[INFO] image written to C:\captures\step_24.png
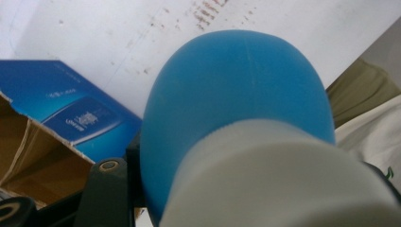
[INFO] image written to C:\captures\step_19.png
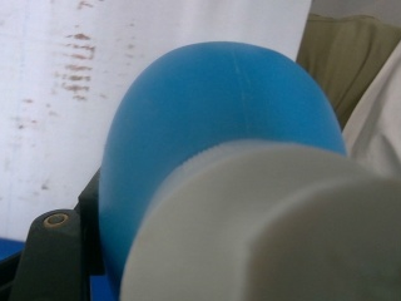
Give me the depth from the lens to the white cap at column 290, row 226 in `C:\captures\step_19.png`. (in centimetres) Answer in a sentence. The camera is 6.0cm from the white cap at column 290, row 226 in `C:\captures\step_19.png`.
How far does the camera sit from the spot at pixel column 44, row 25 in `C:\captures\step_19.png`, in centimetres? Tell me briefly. 28.2cm from the camera.
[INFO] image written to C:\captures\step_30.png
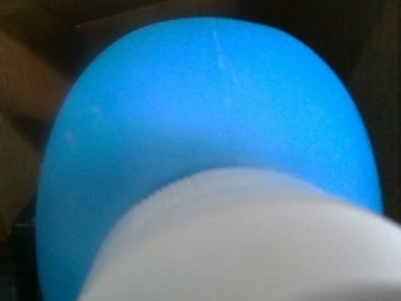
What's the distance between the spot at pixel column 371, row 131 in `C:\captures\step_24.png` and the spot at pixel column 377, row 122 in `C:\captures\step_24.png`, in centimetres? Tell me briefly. Just about 2.3cm.
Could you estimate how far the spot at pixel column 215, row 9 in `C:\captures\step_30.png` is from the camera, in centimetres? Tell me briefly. 20.6cm, roughly.
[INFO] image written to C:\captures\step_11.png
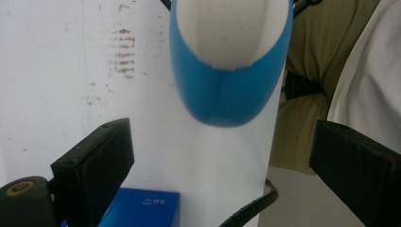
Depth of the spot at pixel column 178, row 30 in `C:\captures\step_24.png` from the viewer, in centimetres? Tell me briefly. Looks like 33.4cm.
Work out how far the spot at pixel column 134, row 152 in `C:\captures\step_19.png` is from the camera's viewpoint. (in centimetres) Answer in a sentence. That's 8.2cm.
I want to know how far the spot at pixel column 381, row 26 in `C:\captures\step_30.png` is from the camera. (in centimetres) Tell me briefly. 8.9cm or so.
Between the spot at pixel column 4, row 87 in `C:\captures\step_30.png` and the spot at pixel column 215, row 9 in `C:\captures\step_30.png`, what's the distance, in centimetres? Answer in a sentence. It comes to 14.5cm.
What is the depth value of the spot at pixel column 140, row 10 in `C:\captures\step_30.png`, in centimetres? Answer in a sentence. The spot at pixel column 140, row 10 in `C:\captures\step_30.png` sits about 20.1cm away.
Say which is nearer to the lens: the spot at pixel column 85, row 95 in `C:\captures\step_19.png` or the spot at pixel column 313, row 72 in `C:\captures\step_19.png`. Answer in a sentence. Pretty sure it's the spot at pixel column 85, row 95 in `C:\captures\step_19.png`.
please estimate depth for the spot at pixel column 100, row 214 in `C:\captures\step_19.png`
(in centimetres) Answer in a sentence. It's 8.5cm away.
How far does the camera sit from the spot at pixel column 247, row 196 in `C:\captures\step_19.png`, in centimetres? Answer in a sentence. It's 6.4cm away.
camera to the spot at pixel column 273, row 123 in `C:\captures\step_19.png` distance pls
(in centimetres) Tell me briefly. About 8.3cm from the camera.
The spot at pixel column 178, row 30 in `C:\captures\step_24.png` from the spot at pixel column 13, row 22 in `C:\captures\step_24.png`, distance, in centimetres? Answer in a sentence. It's about 27.3cm.
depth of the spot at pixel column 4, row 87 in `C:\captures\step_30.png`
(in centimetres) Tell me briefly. Roughly 8.8cm from the viewpoint.
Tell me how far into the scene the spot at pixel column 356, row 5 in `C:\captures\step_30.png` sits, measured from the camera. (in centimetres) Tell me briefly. 9.7cm.
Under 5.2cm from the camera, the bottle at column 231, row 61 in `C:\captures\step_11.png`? No.
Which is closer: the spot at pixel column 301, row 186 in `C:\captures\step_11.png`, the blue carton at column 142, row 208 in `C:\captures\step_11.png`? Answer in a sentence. The blue carton at column 142, row 208 in `C:\captures\step_11.png` is closer.
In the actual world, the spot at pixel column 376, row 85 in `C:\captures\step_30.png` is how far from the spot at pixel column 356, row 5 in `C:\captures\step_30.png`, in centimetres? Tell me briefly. 2.4cm or so.
